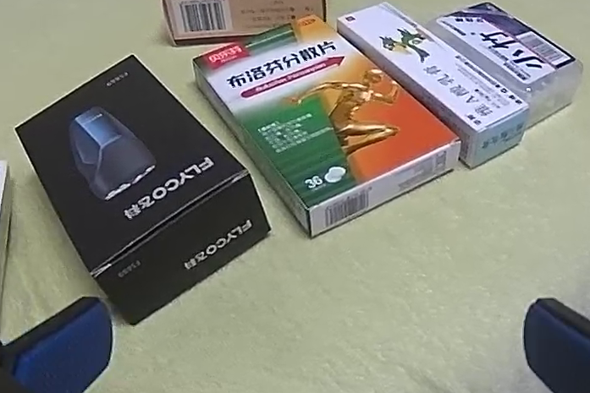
Question: In the picture, is the green-covered sofa seat at (418, 328) further left or further right than the black FLYCO box at (143, 184)?
Answer: right

Question: Looking at the frame, which way is the black FLYCO box at (143, 184) from the green-covered sofa seat at (418, 328), up or down?
Answer: up

Question: Using the white narrow box at (435, 83) as the anchor, say whether the black FLYCO box at (143, 184) is right or left of it in the image.
Answer: left

Question: Hey, can you tell me if the black FLYCO box at (143, 184) is wider than 5 cm? Return a boolean.
Answer: True

Question: In the camera image, is the green-covered sofa seat at (418, 328) up or down from the white narrow box at (435, 83)?
Answer: down

